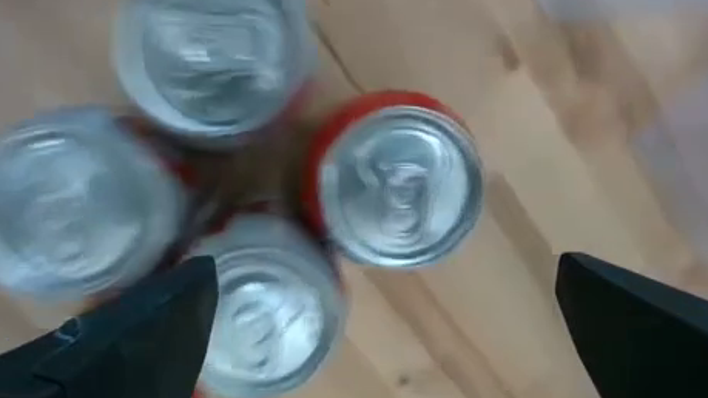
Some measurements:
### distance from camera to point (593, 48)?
28.5 centimetres

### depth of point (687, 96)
29.8 centimetres

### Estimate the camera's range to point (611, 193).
30.4 centimetres

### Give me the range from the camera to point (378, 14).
26.5 centimetres

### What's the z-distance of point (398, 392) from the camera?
31.1 centimetres

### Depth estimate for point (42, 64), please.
24.8 centimetres

